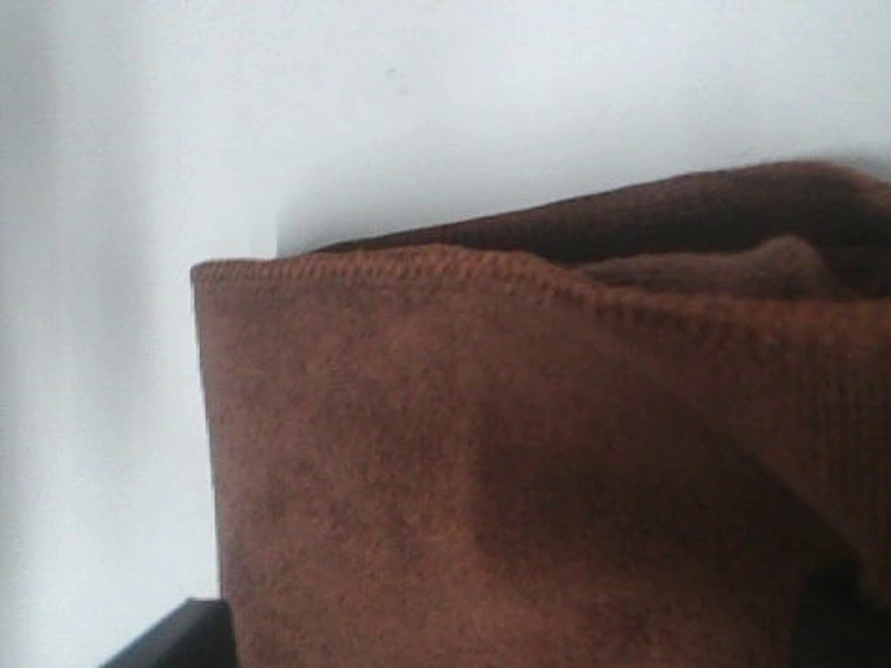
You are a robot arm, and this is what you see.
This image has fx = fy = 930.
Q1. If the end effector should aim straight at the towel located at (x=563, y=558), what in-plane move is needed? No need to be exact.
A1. 1 cm right and 0 cm up should do it.

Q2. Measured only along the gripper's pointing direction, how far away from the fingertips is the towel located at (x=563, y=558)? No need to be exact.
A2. 2 cm in the pointing direction.

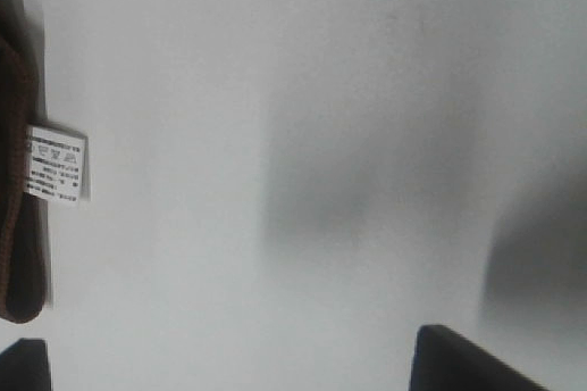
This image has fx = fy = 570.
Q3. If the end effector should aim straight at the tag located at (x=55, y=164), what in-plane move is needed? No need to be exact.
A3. 6 cm left and 2 cm up should do it.

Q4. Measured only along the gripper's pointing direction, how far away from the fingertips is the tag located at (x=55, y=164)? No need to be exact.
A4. 10 cm in the pointing direction.

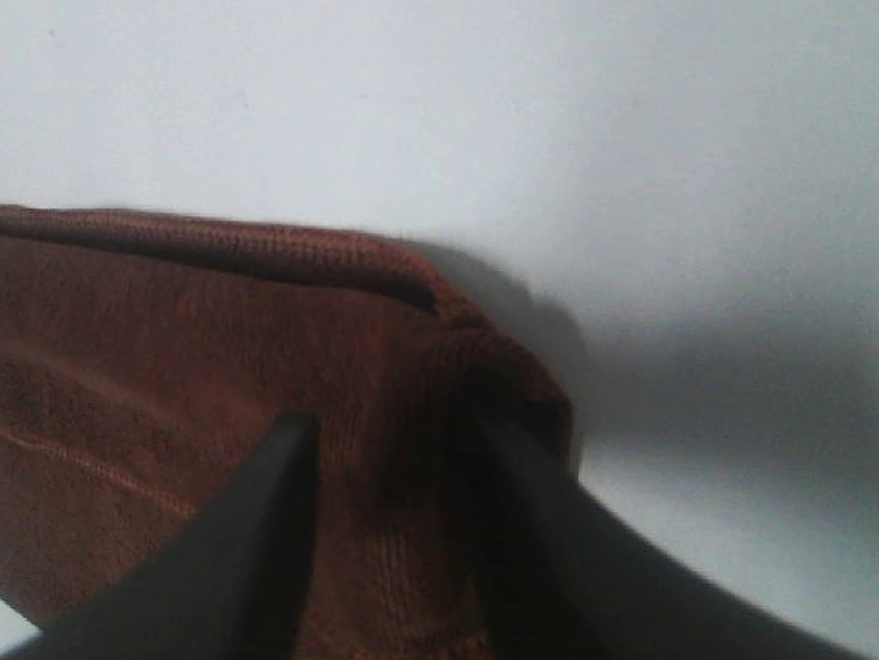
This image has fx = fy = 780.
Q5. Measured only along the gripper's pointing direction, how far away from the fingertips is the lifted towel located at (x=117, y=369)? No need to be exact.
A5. 6 cm in the pointing direction.

